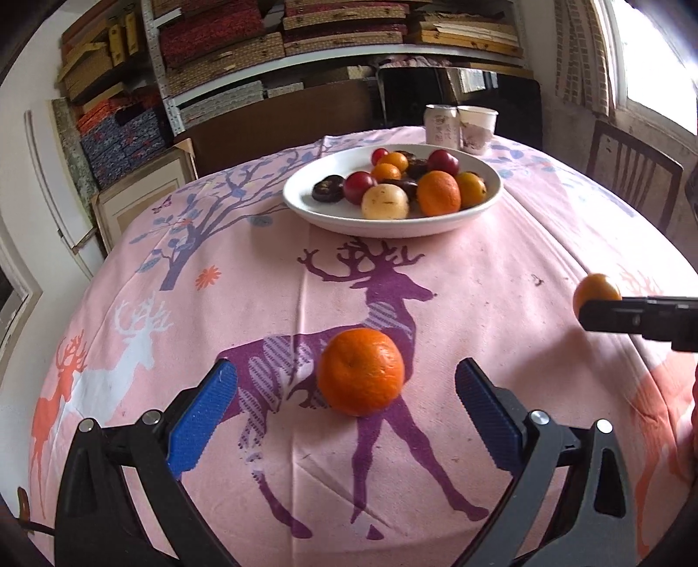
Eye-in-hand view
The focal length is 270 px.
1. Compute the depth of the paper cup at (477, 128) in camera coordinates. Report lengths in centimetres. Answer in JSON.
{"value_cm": 36.3}
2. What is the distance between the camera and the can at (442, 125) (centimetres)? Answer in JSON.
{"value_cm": 37.4}
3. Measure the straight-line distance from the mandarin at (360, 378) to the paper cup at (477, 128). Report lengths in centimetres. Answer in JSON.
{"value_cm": 45.6}
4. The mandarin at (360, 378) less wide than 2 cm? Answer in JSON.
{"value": false}
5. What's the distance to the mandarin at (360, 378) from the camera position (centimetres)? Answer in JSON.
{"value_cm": 11.8}
